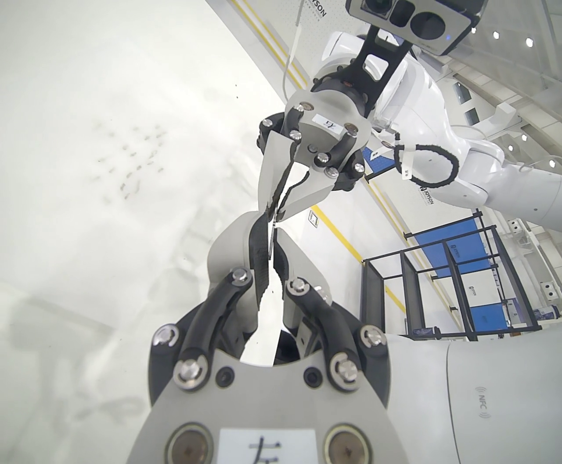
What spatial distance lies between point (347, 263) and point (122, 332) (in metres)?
2.129

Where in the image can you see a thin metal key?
(271, 248)

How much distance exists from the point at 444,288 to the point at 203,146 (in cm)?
753.8

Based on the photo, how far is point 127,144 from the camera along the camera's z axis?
22.0 centimetres

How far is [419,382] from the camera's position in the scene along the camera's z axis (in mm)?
303

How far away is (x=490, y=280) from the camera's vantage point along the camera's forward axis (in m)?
4.542

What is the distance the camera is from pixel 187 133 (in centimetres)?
28.6

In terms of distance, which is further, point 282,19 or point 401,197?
point 401,197

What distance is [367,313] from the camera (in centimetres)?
191.2

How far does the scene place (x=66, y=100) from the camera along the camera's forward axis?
187mm

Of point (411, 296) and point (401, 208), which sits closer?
point (411, 296)

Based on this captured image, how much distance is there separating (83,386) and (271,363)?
0.681 ft

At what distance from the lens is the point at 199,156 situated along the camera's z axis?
290 mm

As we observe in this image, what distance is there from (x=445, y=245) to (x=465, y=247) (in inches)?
122.97

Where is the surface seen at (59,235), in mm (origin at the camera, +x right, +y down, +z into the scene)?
(-174, 2, 160)

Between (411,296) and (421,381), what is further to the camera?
(411,296)

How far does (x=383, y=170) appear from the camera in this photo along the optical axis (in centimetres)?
334.8

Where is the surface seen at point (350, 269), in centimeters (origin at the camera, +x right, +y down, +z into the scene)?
(77.5, 36.7, 210.1)
